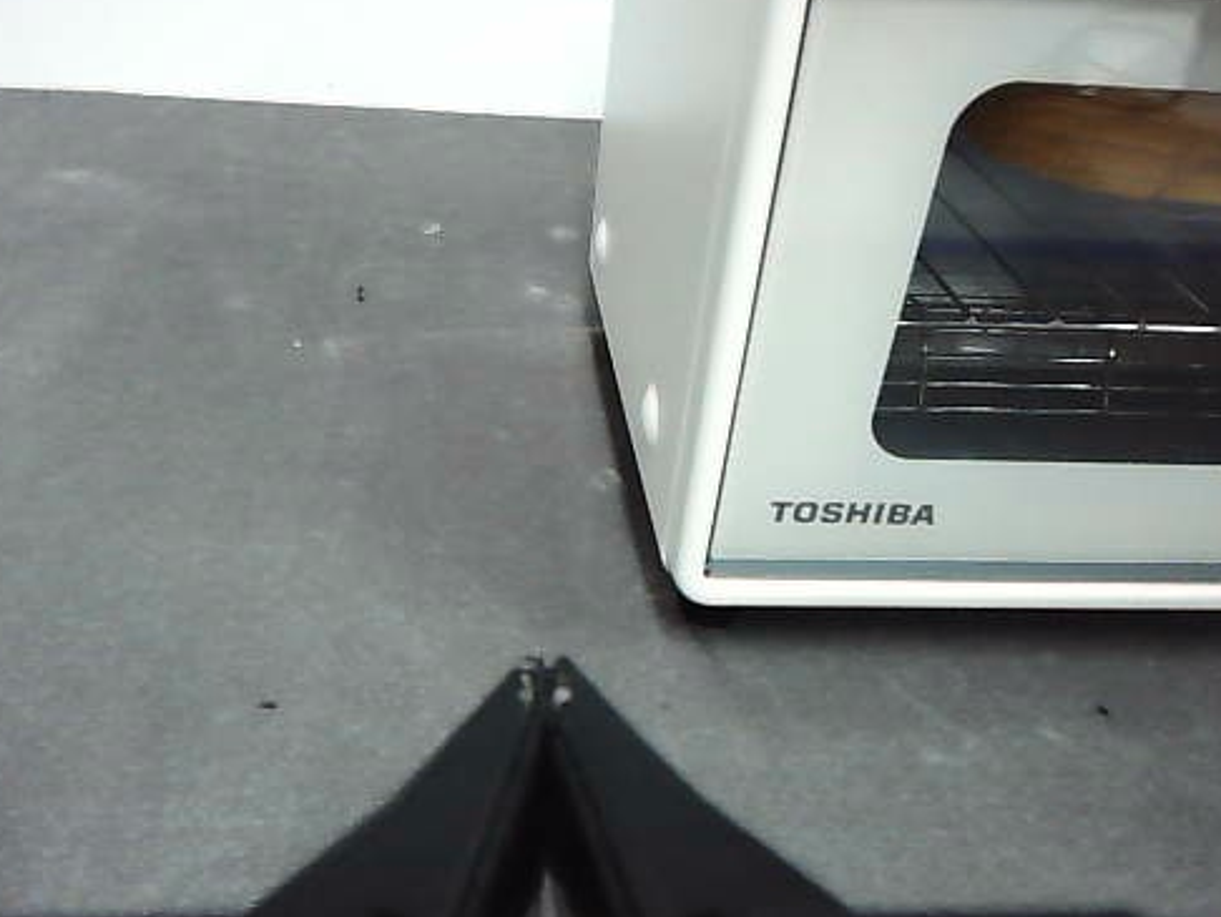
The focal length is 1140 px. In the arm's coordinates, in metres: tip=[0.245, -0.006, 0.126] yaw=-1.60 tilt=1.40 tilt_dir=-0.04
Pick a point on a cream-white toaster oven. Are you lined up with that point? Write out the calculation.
Cream-white toaster oven: pixel (830, 249)
Going straight down, the gripper lands: below the image
Gap right in the image ≈ 0.058 m
Gap up in the image ≈ 0.138 m
Image right, in the arm's axes = (cos(yaw), sin(yaw)) = (cos(-1.60), sin(-1.60)) = (-0.029, -1.000)
Image up, in the arm's axes = (-sin(yaw), cos(yaw)) = (1.000, -0.029)
Move = gap right × image right + gap up × image up = 0.058 × (-0.029, -1.000) + 0.138 × (1.000, -0.029) = (0.136, -0.062) m
New position = tip + move = (0.245, -0.006) + (0.136, -0.062) = (0.381, -0.068) m
Distance to move = √(0.136² + (-0.062)²) = 0.149 m
Lined up (within 0.02 m)? 0.149 ≥ 0.02, so no
